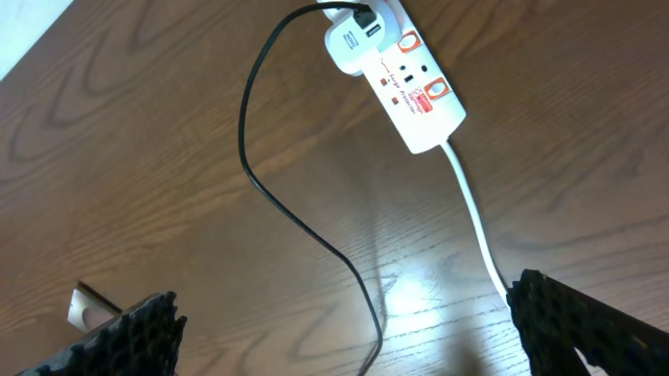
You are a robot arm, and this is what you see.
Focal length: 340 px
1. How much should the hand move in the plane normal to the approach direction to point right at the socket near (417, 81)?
Right: 8.5 cm, up: 2.5 cm.
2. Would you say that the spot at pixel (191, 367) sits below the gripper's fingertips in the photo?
Yes.
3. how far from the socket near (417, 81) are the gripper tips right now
29.5 cm.
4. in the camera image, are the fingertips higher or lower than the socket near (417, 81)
Lower.
